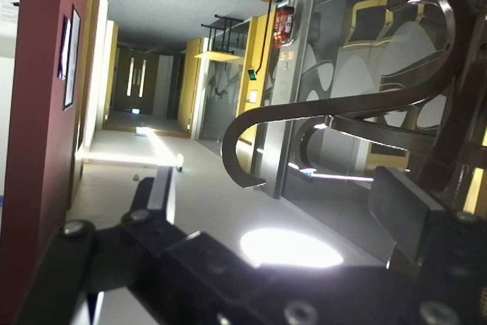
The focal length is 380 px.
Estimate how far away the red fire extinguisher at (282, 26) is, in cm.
548.7
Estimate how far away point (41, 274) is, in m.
0.09
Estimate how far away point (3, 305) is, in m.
2.00
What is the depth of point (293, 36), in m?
5.51
